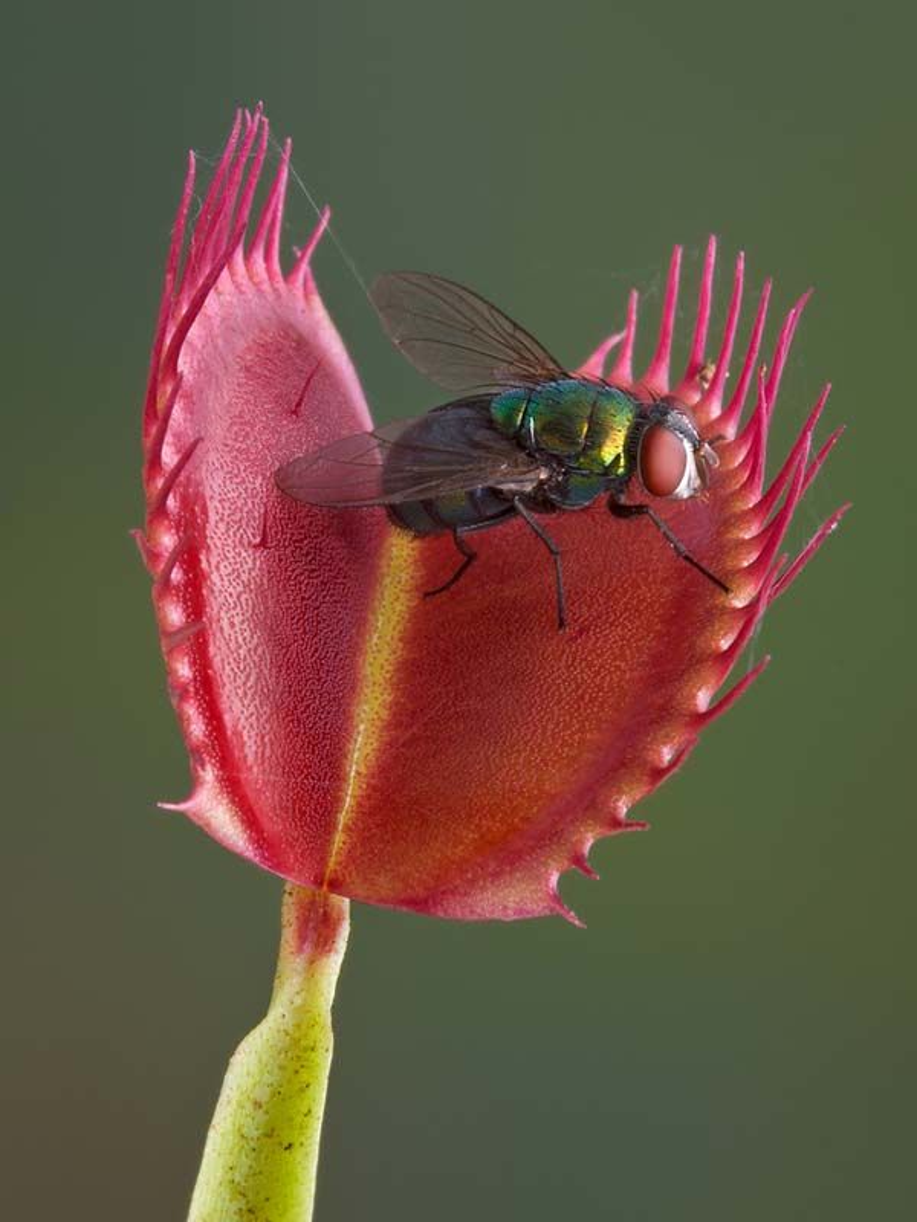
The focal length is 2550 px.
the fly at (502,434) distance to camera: 6 cm
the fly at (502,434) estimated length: 1 cm
